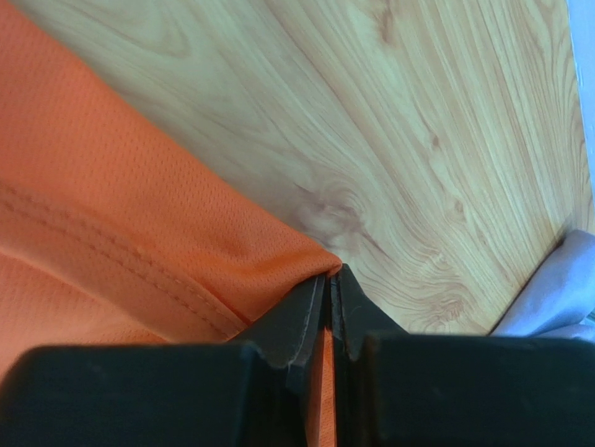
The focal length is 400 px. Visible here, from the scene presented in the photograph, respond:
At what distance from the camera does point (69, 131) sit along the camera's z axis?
0.093 meters

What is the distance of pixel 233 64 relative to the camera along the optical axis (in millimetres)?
107

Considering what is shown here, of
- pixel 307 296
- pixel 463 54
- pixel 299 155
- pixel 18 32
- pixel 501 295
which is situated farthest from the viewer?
pixel 501 295

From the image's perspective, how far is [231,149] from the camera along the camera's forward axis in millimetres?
116

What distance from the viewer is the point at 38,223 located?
9.7 cm

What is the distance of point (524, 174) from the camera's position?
215 mm

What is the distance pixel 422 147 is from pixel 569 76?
0.113 m

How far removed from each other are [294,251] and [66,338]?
2.68 inches

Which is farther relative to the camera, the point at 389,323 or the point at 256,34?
the point at 256,34

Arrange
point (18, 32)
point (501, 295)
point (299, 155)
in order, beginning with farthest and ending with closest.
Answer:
point (501, 295) > point (299, 155) > point (18, 32)

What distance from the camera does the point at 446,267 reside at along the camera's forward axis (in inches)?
8.19

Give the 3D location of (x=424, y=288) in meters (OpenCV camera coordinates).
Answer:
(0.066, 0.034, 0.203)

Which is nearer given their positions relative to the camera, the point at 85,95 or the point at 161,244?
the point at 85,95

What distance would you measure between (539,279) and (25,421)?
0.307m

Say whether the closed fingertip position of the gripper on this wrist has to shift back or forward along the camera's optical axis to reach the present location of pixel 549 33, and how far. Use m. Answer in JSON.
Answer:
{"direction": "forward", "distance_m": 0.027}

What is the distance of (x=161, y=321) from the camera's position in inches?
4.69

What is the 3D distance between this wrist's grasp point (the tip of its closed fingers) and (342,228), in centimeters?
1.7

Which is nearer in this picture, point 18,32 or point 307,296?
point 18,32

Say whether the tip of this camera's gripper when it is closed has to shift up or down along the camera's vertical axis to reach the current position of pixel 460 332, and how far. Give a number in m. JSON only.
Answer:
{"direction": "down", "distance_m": 0.053}

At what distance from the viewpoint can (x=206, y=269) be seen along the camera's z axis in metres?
0.122

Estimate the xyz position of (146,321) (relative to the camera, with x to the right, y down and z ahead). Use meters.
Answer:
(-0.043, 0.028, 0.117)

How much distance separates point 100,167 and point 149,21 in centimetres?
3.6

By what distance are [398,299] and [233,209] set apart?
0.359 feet

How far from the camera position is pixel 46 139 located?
92mm

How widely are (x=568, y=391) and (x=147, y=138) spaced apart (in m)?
0.099

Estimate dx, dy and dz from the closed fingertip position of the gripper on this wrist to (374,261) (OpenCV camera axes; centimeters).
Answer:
(2.3, 0.0, 2.3)

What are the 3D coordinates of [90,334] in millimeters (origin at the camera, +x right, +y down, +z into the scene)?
(-57, 31, 114)
